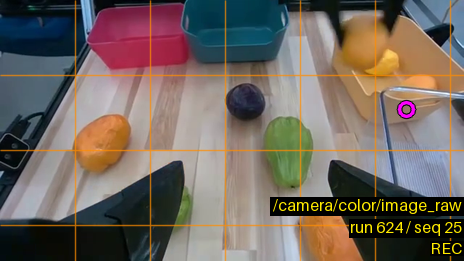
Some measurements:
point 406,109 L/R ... Right.
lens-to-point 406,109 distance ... 35 cm.
